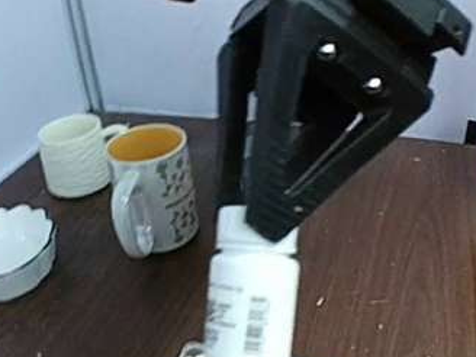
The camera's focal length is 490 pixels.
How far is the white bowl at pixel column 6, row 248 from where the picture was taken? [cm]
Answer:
56 cm
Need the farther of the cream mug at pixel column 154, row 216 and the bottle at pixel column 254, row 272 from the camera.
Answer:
the cream mug
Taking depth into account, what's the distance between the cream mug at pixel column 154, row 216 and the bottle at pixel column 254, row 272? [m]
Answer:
0.35 m
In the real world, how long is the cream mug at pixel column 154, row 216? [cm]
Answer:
14 cm
